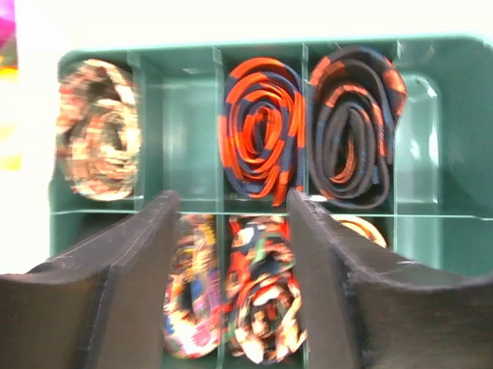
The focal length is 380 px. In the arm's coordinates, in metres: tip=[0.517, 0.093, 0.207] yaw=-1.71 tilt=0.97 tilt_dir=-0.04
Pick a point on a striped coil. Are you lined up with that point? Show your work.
Striped coil: at (255, 127)
Where the gripper would land if it went straight down: (258, 192)
Gap right in the image ~ -0.002 m
Gap up in the image ~ 0.049 m
Image right, in the arm's axes = (cos(yaw), sin(yaw)) = (cos(-1.71), sin(-1.71)) = (-0.139, -0.990)
Image up, in the arm's axes = (-sin(yaw), cos(yaw)) = (0.990, -0.139)
Move = gap right * image right + gap up * image up = -0.002 * (-0.139, -0.990) + 0.049 * (0.990, -0.139) = (0.049, -0.005) m
Target = tip + move = (0.517, 0.093) + (0.049, -0.005) = (0.566, 0.088) m
Distance to move = sqrt(0.049**2 + (-0.005)**2) = 0.049 m
Lined up (within 0.02 m)? 0.049 >= 0.02, so no
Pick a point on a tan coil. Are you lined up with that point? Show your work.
Tan coil: at (100, 141)
Where the gripper would land if it went straight down: (258, 192)
Gap right in the image ~ -0.123 m
Gap up in the image ~ 0.039 m
Image right, in the arm's axes = (cos(yaw), sin(yaw)) = (cos(-1.71), sin(-1.71)) = (-0.139, -0.990)
Image up, in the arm's axes = (-sin(yaw), cos(yaw)) = (0.990, -0.139)
Move = gap right * image right + gap up * image up = -0.123 * (-0.139, -0.990) + 0.039 * (0.990, -0.139) = (0.056, 0.116) m
Target = tip + move = (0.517, 0.093) + (0.056, 0.116) = (0.573, 0.209) m
Distance to move = sqrt(0.056**2 + 0.116**2) = 0.129 m
Lined up (within 0.02 m)? 0.129 >= 0.02, so no
